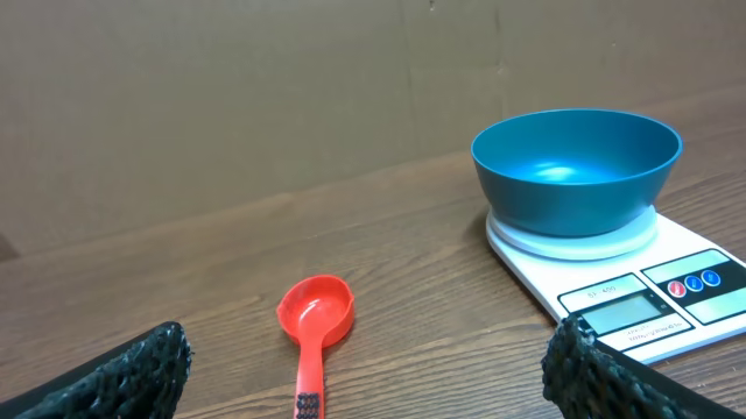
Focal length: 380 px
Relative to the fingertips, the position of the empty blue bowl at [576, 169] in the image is higher.
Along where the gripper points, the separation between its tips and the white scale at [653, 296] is 0.150 m.
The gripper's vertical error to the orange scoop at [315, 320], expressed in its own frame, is 0.159 m down.
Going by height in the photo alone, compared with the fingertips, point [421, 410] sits lower.
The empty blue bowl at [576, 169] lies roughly 0.381 m from the fingertips.
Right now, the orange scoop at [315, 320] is 0.248 m from the gripper tips.
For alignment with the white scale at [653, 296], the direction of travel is right.
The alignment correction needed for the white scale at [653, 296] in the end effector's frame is 0.205 m right and 0.106 m down.
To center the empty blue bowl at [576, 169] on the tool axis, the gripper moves 0.214 m right and 0.065 m down.
